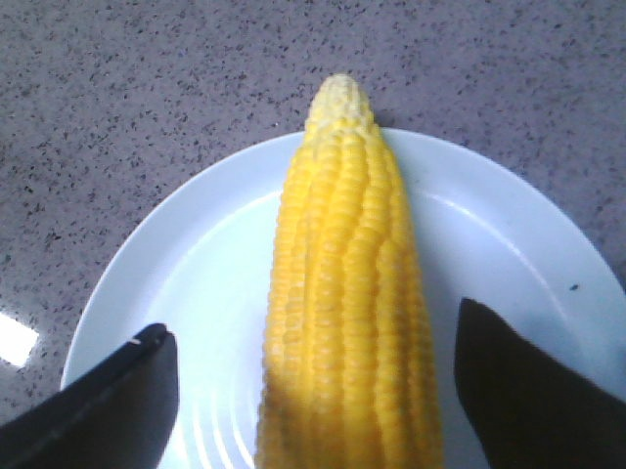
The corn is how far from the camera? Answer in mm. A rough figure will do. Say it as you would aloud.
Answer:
one hundred twenty millimetres
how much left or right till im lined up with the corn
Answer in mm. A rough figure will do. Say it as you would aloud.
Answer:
right seven millimetres
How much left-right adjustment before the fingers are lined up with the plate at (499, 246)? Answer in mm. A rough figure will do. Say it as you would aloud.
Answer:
right sixty-two millimetres
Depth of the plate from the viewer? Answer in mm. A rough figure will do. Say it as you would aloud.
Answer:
one hundred sixty-seven millimetres
